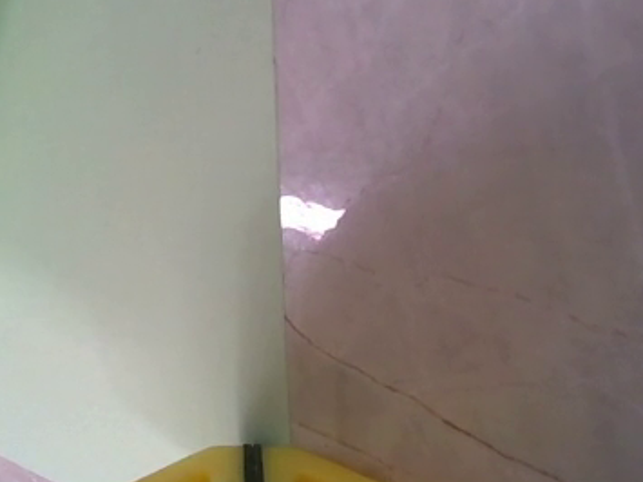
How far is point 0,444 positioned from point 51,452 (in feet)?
0.048

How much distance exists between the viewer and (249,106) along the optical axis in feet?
0.232

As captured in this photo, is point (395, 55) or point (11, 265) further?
point (11, 265)

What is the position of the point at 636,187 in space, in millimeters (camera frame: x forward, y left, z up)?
(58, -25, 4)

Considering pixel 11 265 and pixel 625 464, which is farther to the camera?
pixel 11 265

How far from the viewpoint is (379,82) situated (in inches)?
2.50

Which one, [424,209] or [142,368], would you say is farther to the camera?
[142,368]

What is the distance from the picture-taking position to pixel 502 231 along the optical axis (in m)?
0.065

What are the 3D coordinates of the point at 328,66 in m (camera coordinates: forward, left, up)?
(0.065, -0.001, 0.016)

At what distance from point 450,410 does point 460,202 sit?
0.024m

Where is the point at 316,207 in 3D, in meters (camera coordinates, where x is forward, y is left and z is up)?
(0.072, 0.001, 0.003)

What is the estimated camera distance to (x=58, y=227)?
3.59 inches

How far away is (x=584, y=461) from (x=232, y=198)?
0.043m

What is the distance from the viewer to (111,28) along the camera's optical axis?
7.3 centimetres

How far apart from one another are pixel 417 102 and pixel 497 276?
18 mm

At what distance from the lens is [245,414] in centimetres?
9.0

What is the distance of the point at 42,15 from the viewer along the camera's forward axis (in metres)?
0.077

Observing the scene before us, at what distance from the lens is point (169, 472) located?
8.1 centimetres

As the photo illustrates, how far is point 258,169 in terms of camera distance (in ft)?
0.241

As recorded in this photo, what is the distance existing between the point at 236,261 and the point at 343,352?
15 mm
